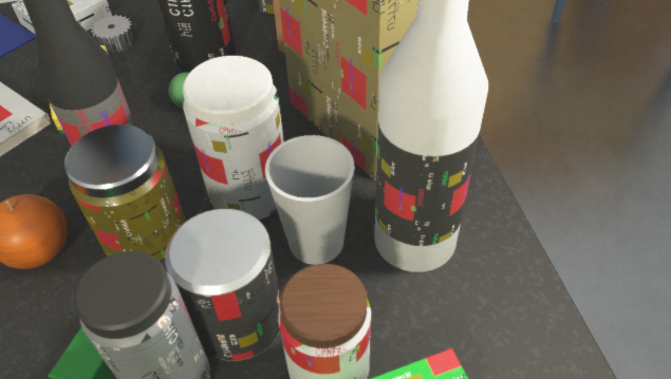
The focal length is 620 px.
> How far does the bottle at (429, 116) sit from the gear at (114, 33)? (Unit: inches) Just the number.
19.6
> What's the distance to the gear at (114, 33) from the camera position? (Unit: inches) Just the number.
29.9
> Do you think the jar at (125, 190) or the bottle at (429, 116) is closer to the camera?
bottle
> Depth estimate for the point at (256, 78), please. (Unit: inches) Just the number.
20.1
